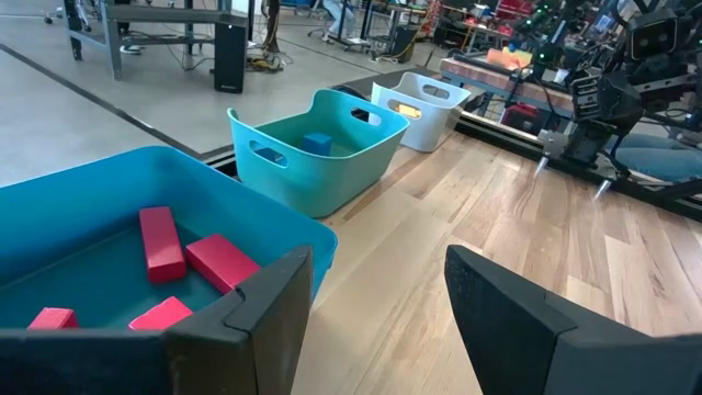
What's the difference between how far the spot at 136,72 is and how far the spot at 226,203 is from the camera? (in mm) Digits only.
2815
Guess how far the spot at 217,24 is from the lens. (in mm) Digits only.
2884
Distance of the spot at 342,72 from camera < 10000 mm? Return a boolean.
True
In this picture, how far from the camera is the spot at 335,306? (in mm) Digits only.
274
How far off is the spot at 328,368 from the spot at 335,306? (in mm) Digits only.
52
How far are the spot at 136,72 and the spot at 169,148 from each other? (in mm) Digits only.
3486
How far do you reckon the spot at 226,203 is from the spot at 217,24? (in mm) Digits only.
3144
